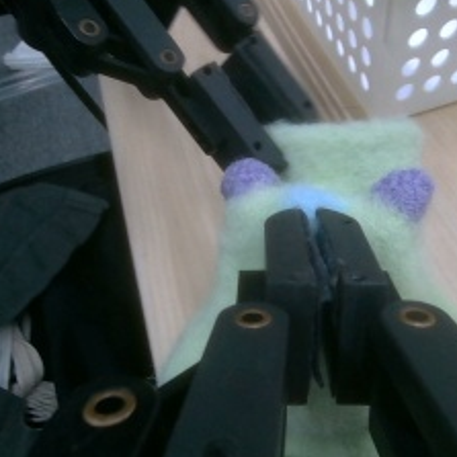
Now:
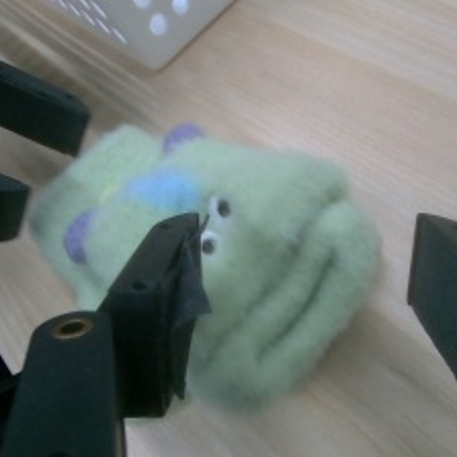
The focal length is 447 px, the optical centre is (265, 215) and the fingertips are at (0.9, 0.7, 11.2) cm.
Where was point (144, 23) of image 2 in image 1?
[395, 86]
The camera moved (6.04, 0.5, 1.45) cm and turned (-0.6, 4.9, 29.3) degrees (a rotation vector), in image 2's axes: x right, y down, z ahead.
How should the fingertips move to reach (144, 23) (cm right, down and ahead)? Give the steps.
Same point in image 1: (395, 86)
Lens distortion: small
Without the rotation = (395, 86) rotated by (0.6, -4.9, -29.3) degrees = (277, 46)
Disparity in x = 277 - 144 = 133 px
Pixels from centre = 277 - 265 = 12 px
Depth = (focal length * move right - pixels from centre * move ahead) / disparity = (447 * 6.04 - 12 * 1.45) / 133 = (2699.88 - 17.4) / 133 = 2682.48 / 133 = 20.2 cm
Right of the camera = (x - centre x) * depth / focal length = (144 - 265) * 20.2 / 447 = -5.5 cm
Down from the camera = (y - centre y) * depth / focal length = (23 - 215) * 20.2 / 447 = -8.7 cm
Offset = (right, down, depth) - fingertips = (-5.5, -8.7, 20.2) - (0.9, 0.7, 11.2) = (-6.4, -9.4, 9.0) cm
Would closing now pinch that exact spot? no
